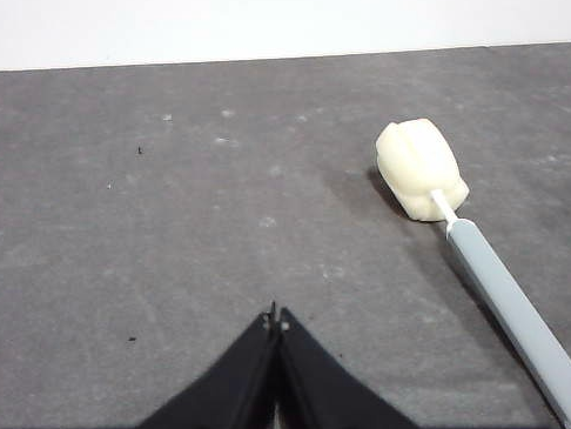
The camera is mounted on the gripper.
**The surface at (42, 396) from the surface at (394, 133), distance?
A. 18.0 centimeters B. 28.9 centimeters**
B

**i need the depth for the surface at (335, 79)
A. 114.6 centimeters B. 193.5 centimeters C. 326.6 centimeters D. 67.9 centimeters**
D

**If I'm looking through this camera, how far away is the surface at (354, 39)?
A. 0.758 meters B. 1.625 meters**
A

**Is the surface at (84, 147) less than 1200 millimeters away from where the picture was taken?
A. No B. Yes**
B

